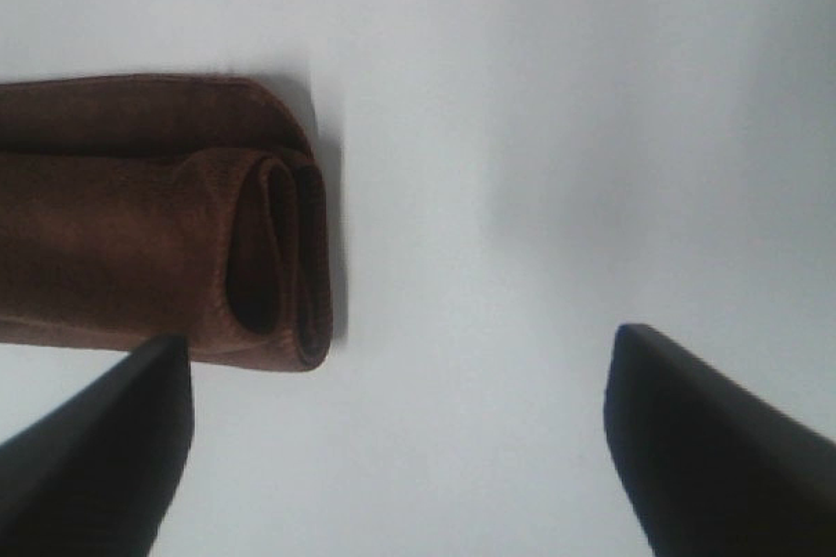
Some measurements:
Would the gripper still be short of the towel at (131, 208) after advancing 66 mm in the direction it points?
yes
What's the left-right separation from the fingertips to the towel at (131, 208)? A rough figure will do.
left 8 cm
